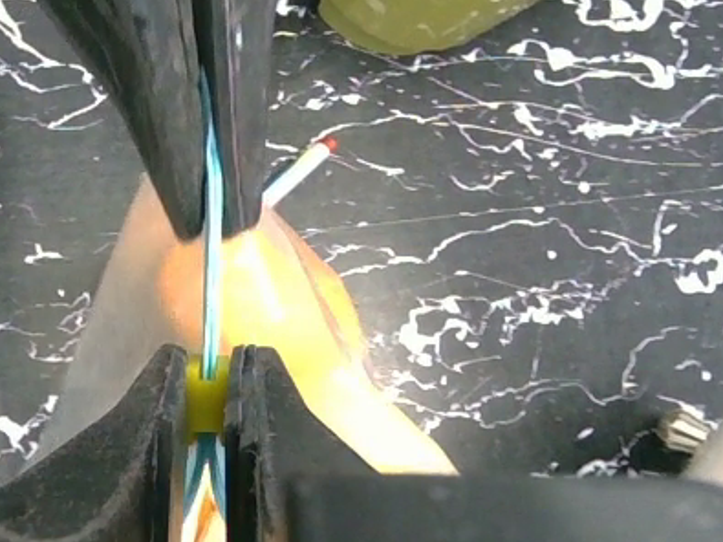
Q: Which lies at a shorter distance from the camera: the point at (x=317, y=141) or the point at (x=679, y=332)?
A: The point at (x=317, y=141)
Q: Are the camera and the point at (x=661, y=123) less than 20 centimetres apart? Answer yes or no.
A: No
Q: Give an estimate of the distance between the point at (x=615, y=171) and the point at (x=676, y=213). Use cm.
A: Approx. 4.9 centimetres
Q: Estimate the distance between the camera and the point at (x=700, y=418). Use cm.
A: Approx. 50.0 centimetres
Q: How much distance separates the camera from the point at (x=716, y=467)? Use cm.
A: Approx. 38.6 centimetres
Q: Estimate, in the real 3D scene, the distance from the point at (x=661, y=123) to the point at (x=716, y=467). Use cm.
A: Approx. 22.9 centimetres
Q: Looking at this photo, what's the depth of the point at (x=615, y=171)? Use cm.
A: Approx. 50.1 centimetres
